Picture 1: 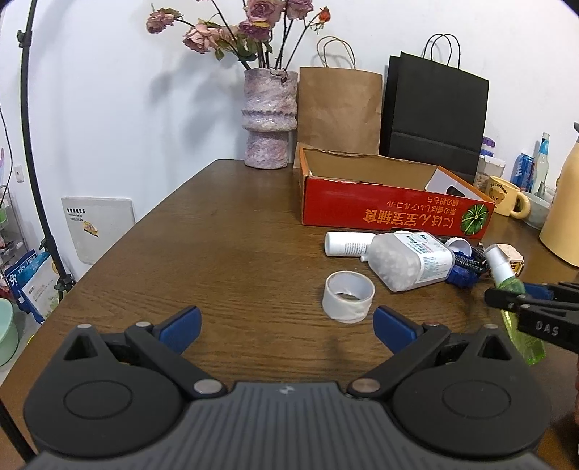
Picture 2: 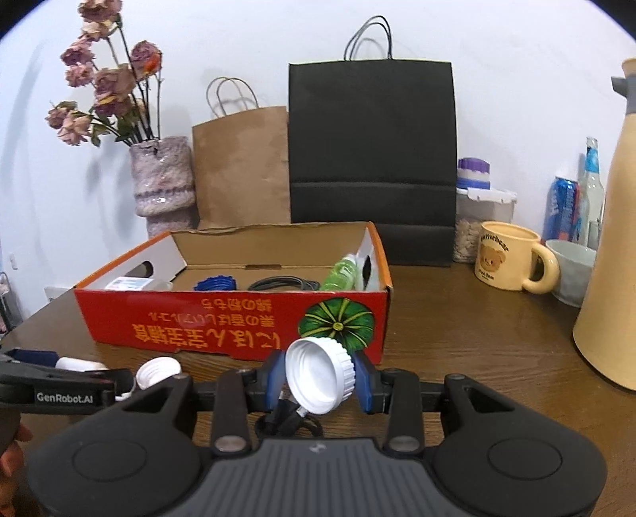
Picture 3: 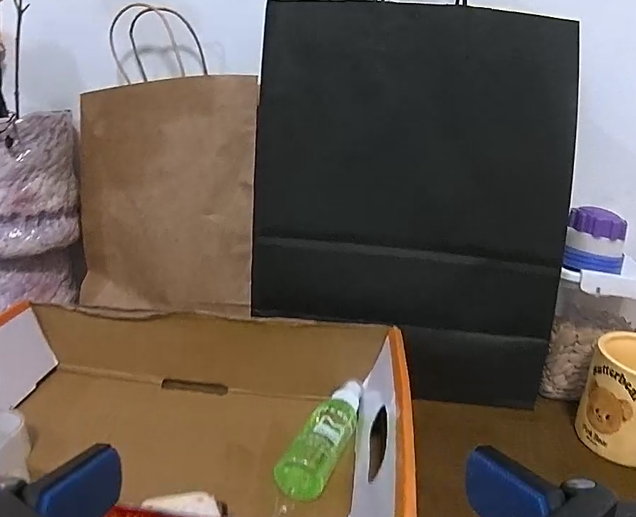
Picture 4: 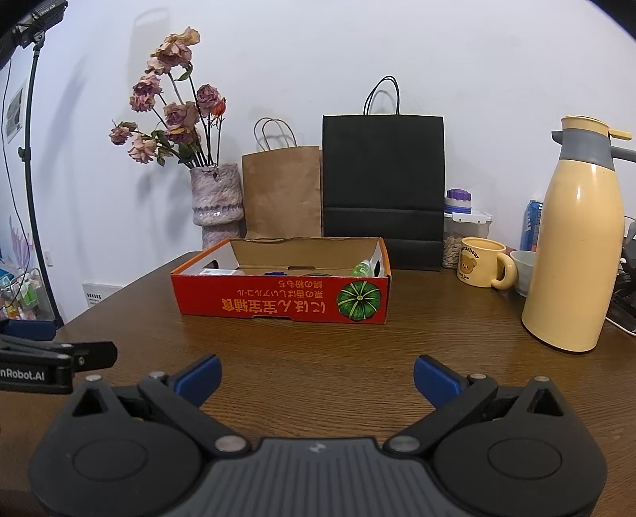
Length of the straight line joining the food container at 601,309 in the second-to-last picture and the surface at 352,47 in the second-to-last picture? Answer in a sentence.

The distance of the food container at 601,309 in the second-to-last picture from the surface at 352,47 in the second-to-last picture is about 29.6 cm.

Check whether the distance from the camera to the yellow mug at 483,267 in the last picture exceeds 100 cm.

no

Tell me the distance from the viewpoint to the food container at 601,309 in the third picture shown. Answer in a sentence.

The estimated depth of the food container at 601,309 in the third picture shown from the camera is 40.4 cm.

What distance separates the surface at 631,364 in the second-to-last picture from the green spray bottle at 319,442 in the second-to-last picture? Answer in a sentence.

The distance separating the surface at 631,364 in the second-to-last picture and the green spray bottle at 319,442 in the second-to-last picture is roughly 27.3 cm.

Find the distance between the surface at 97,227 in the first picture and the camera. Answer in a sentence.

The surface at 97,227 in the first picture is at a depth of 89.0 cm.

